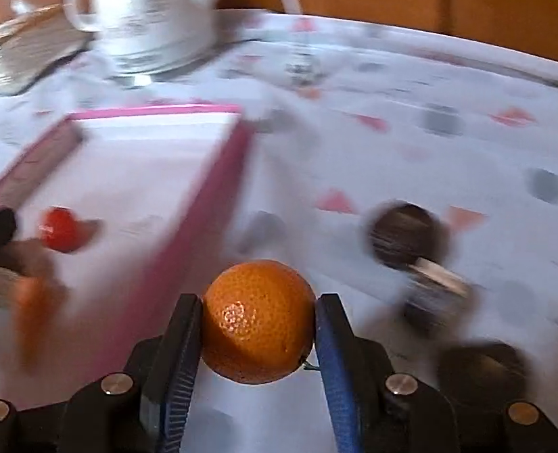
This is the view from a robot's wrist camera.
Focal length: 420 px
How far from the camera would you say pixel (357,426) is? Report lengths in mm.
75 mm.
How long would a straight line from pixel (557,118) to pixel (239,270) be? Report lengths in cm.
34.5 cm.
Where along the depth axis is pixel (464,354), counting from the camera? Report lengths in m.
0.166 m.
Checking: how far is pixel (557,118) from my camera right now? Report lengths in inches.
12.2 in.
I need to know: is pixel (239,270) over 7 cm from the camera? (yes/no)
Yes.
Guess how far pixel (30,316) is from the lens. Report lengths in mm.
202 mm.
